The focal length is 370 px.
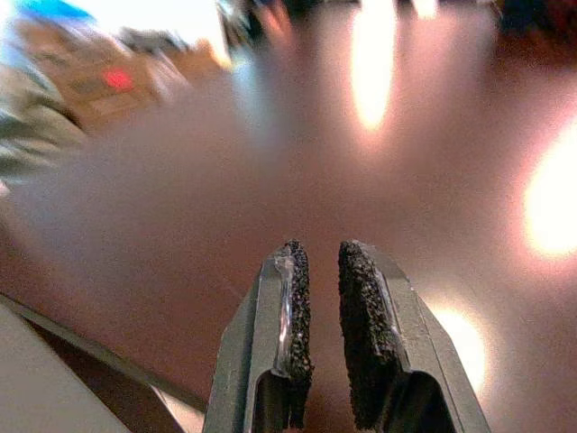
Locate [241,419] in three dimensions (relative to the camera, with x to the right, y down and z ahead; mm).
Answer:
(-8, 34, 62)

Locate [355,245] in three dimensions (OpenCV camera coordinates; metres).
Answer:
(0.018, 0.008, 0.099)

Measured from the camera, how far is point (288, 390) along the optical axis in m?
0.068

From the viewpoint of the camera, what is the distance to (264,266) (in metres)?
0.089

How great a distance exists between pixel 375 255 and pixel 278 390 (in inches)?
1.63

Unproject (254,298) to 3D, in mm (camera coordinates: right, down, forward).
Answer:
(-7, 18, 81)

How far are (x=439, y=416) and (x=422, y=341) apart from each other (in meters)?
0.013

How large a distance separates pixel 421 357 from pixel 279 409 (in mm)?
28

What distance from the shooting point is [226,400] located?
0.064 m

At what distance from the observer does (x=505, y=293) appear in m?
0.144

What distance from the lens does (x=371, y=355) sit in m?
0.071

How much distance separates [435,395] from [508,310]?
0.094 meters

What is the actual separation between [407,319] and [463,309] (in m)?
0.080

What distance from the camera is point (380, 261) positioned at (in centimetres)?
9.0

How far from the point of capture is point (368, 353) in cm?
7.3

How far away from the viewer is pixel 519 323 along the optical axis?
13.3cm

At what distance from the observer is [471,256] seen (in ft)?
0.533
